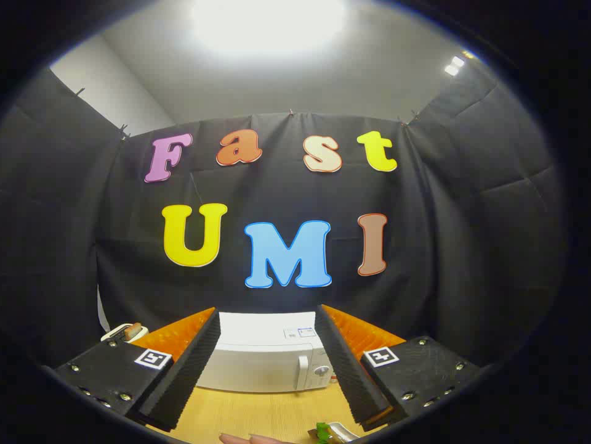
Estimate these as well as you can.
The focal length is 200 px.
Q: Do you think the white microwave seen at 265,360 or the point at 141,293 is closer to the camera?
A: the white microwave seen at 265,360
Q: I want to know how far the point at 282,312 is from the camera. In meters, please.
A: approximately 0.718 meters
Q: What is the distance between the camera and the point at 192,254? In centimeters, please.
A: approximately 73.2 centimeters
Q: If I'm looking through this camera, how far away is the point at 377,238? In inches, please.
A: approximately 32.4 inches
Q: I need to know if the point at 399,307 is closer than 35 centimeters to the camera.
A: no
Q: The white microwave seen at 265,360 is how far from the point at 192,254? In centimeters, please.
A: approximately 55.5 centimeters
